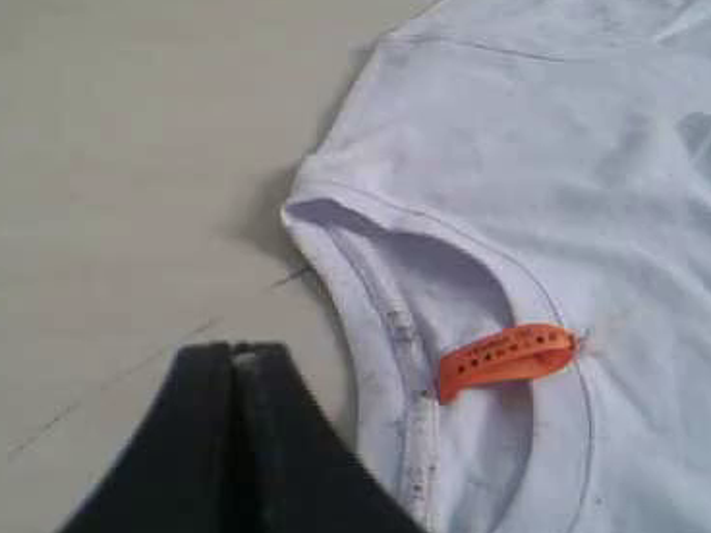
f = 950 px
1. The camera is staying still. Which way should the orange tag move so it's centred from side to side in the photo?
Left
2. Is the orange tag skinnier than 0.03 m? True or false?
True
